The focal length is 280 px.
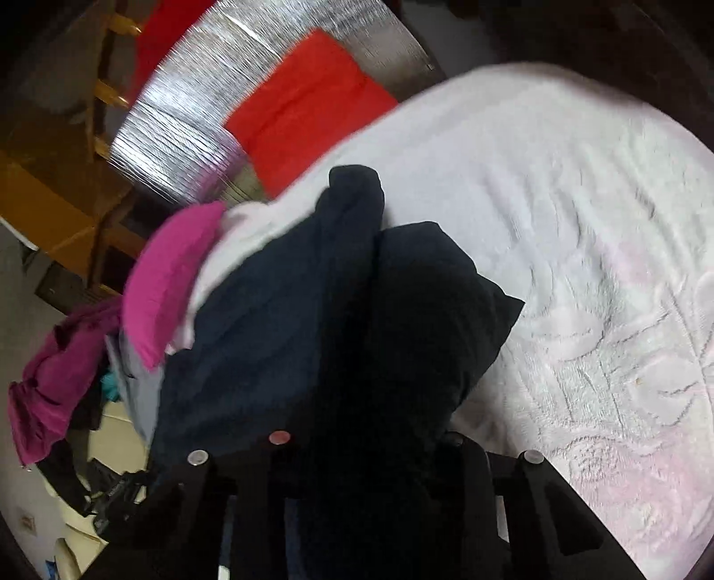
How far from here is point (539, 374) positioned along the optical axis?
12.4cm

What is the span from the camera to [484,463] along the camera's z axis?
6.7cm

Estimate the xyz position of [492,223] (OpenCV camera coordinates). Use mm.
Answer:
(99, -67, 182)

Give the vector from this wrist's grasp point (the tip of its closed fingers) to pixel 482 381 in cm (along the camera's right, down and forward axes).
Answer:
(6.9, 0.3, 1.5)

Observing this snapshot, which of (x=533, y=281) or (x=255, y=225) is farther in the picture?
(x=255, y=225)

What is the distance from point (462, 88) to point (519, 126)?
0.205 metres

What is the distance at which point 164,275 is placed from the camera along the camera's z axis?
44.5cm

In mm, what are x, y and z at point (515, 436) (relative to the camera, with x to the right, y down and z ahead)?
(81, 65, 117)

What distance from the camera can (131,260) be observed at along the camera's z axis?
2.356 feet

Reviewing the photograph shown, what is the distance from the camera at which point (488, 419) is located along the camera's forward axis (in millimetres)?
131

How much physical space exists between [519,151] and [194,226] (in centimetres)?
53.9

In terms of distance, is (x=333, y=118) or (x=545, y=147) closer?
(x=545, y=147)

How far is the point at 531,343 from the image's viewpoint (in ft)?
0.444

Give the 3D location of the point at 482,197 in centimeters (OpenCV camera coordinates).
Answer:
(10.0, -9.5, 19.6)

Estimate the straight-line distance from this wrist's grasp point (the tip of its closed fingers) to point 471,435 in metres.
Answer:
0.068

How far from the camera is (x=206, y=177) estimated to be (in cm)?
76.0

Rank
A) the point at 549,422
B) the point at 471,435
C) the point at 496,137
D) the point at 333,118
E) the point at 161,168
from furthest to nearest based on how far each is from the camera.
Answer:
the point at 161,168 → the point at 333,118 → the point at 496,137 → the point at 471,435 → the point at 549,422

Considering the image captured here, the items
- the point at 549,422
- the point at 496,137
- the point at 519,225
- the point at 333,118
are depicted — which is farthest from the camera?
the point at 333,118

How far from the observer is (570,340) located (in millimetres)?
119

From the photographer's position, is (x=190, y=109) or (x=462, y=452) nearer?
(x=462, y=452)

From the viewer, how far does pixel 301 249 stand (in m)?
0.221

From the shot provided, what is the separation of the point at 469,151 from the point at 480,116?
0.078 meters

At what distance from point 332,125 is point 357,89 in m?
0.111

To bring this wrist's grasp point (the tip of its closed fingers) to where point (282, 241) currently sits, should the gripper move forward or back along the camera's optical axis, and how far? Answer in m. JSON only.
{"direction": "forward", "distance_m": 0.108}

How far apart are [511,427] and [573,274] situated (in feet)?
0.320

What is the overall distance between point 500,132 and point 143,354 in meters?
0.725

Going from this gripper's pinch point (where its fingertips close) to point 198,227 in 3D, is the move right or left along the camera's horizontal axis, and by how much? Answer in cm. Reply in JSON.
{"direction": "left", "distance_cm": 31.6}
